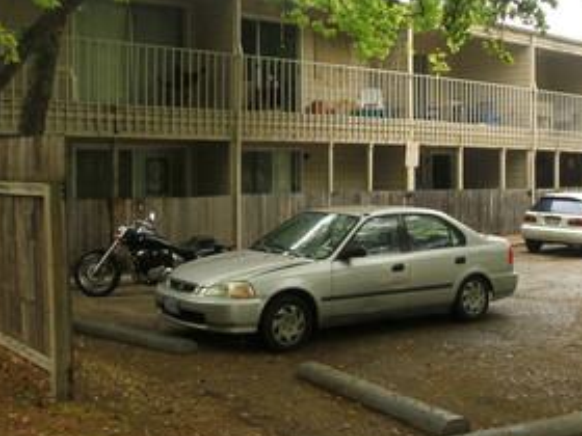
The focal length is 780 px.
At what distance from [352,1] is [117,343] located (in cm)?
877

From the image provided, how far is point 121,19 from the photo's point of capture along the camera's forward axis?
15059 mm

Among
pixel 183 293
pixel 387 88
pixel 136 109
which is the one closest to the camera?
pixel 183 293

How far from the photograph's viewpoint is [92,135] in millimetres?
12949

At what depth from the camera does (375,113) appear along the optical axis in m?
17.9

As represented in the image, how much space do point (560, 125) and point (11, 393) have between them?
2113cm

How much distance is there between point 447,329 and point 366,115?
29.6 feet

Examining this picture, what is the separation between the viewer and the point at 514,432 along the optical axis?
5.49 metres

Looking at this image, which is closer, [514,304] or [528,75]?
[514,304]

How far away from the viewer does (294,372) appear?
735 centimetres

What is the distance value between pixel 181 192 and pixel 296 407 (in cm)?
1116

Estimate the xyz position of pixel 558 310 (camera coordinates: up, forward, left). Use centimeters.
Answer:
(-123, 1077, -363)

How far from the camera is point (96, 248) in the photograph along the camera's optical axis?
12395 millimetres

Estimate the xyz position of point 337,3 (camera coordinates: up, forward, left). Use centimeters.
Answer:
(408, 1434, -89)

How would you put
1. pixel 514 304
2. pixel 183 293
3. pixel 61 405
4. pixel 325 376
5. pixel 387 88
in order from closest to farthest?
pixel 61 405, pixel 325 376, pixel 183 293, pixel 514 304, pixel 387 88

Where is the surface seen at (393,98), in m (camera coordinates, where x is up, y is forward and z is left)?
(2.87, 18.31, -2.46)

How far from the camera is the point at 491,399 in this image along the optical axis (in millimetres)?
6606

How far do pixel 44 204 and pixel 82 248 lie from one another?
6553mm

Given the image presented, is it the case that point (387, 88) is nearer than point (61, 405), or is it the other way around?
point (61, 405)

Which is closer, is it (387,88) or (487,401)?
(487,401)

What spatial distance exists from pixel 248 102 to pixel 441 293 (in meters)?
7.84

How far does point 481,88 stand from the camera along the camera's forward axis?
2107cm

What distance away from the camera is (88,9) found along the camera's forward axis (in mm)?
14525
